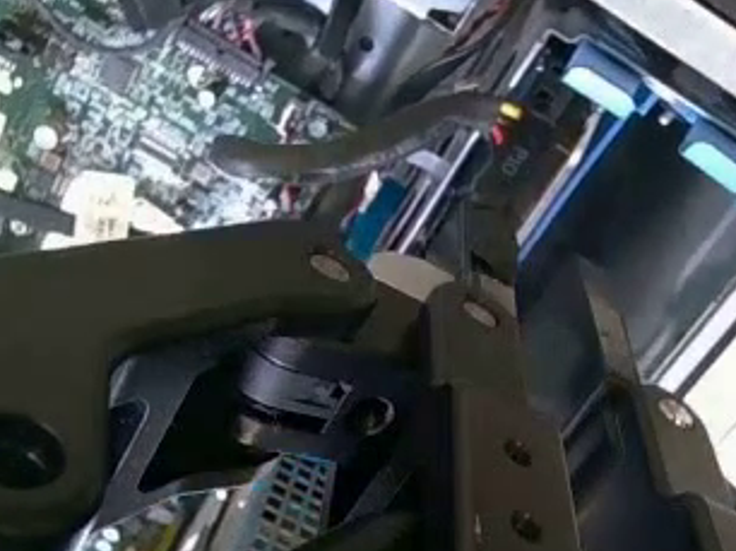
In this image, the depth of the spot at pixel (426, 369) is roughly 4.2 inches.
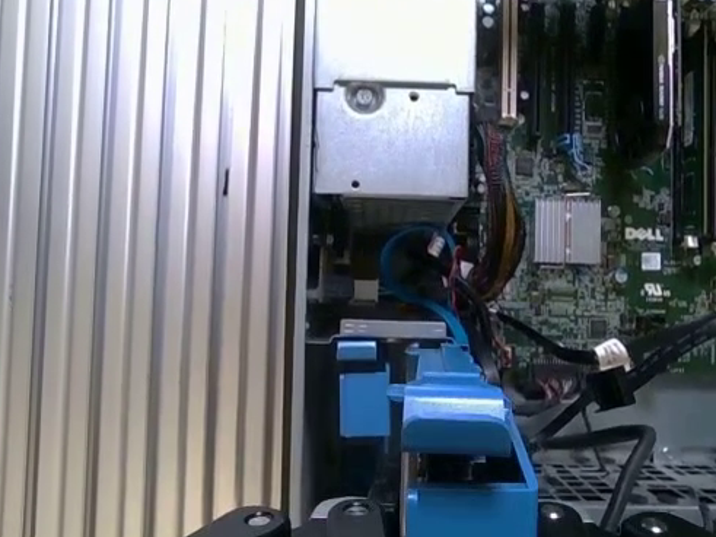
In this image, the depth of the spot at pixel (705, 422) is roughly 14.6 inches.
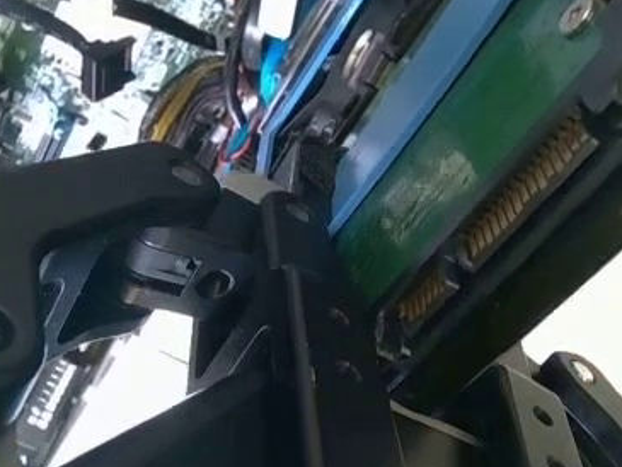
In this image, the depth of the spot at pixel (207, 253) is roughly 4.1 inches.
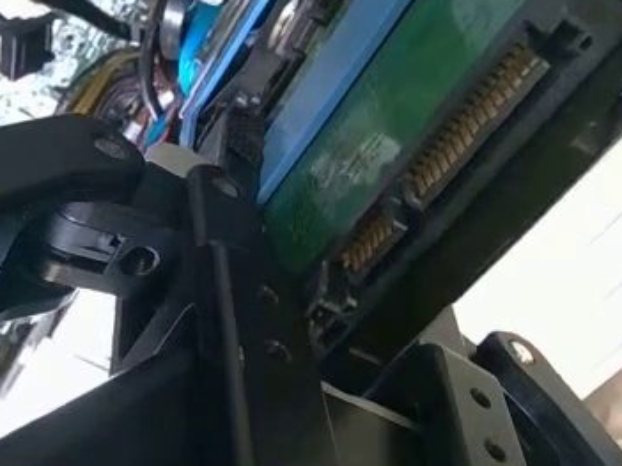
In this image, the depth of the spot at pixel (103, 158) is roughly 3.9 inches.
